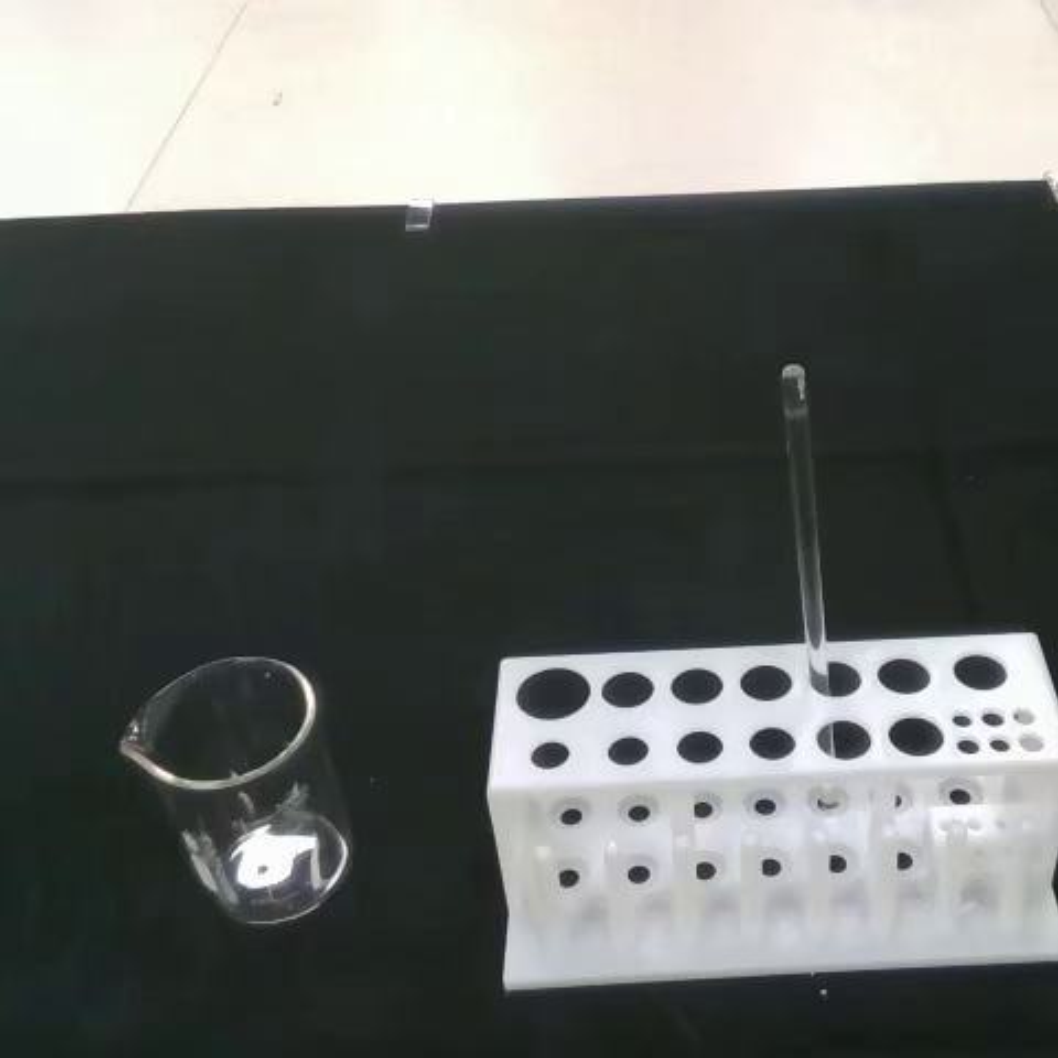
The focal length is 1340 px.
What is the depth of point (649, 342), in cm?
91.1
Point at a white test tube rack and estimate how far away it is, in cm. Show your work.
Location: (783, 814)
Endpoints: (774, 647), (793, 970)
Apparent size = sqrt((793 - 774)**2 + (970 - 647)**2) = 324 px
Actual size ~ 13.1 cm
Depth = focal length * actual size / apparent size = 1340 * 13.1 / 324 = 54.2 cm
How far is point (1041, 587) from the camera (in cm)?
72.5
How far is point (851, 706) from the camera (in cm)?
54.1
